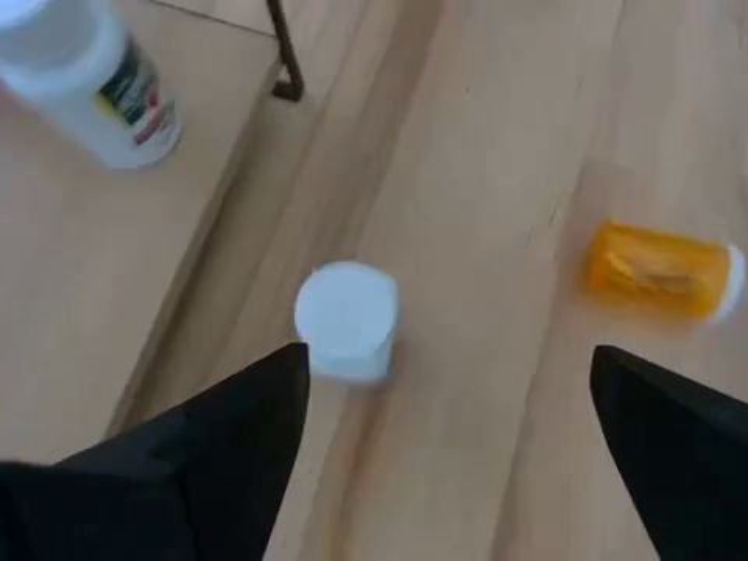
**Question:** Is the amber yellow-lidded bottle at (677, 275) left or right of the robot hand?
[A] right
[B] left
**Answer:** A

**Question:** How far forward is the white-capped bottle at (63, 53), measured from the fingertips along where the gripper points?
[A] 99mm
[B] 216mm
**Answer:** A

**Question:** The white cap at (346, 298) sits on which side of the fingers, left or right?
[A] left
[B] right
**Answer:** A

**Question:** Could you tell me how far to the left or right the white-capped bottle at (63, 53) is from the fingers?
[A] 136mm to the right
[B] 136mm to the left
**Answer:** B

